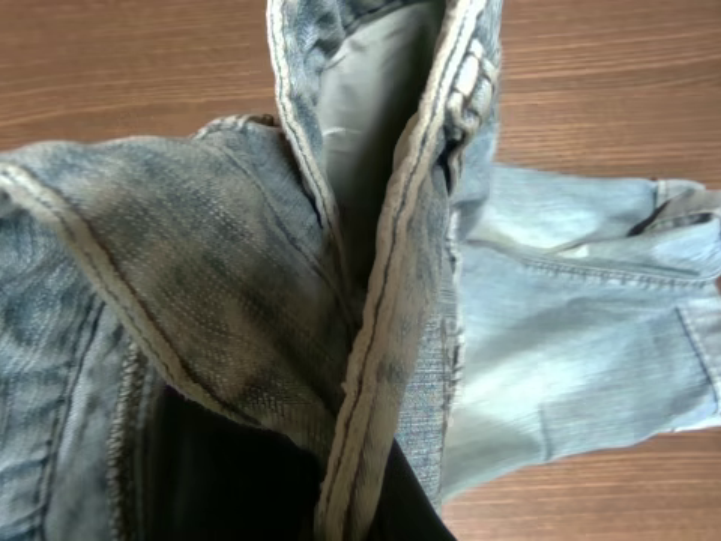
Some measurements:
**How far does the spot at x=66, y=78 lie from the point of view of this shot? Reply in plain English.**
The camera is 14.6 in from the spot at x=66, y=78.

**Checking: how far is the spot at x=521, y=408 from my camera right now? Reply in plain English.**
Looks like 13.3 in.

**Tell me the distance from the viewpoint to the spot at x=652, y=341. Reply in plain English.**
Its depth is about 13.9 in.

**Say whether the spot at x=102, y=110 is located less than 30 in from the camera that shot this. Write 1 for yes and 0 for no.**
1

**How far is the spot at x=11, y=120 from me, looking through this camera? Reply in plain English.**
I'd estimate 14.5 in.

